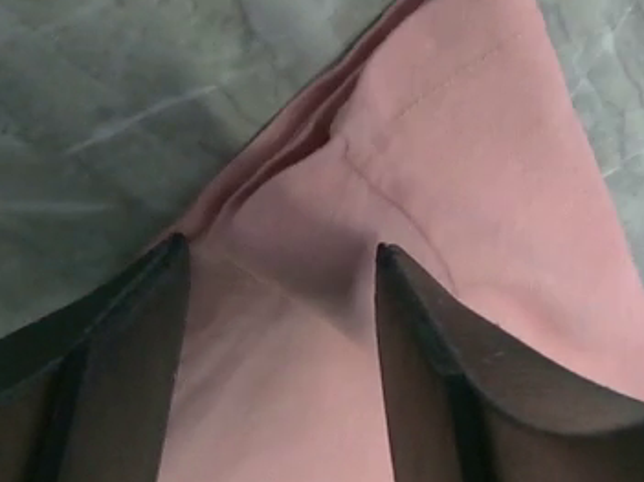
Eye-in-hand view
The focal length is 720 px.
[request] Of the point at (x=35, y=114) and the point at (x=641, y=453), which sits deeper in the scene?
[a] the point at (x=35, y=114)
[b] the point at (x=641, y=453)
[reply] a
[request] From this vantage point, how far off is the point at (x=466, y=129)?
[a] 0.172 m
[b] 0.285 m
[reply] a
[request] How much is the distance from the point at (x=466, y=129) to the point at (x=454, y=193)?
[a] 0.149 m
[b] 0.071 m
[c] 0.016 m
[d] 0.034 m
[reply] c
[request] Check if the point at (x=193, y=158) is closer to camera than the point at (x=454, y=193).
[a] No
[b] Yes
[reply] b
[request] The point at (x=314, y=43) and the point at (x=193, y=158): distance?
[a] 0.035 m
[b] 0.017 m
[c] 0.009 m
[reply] a
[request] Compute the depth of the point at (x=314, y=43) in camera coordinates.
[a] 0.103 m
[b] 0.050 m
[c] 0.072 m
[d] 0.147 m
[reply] d
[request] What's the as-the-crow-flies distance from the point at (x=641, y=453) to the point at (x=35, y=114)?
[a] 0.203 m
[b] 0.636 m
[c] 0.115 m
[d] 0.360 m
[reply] c
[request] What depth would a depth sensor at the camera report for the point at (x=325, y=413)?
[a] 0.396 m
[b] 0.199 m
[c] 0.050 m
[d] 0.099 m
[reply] b
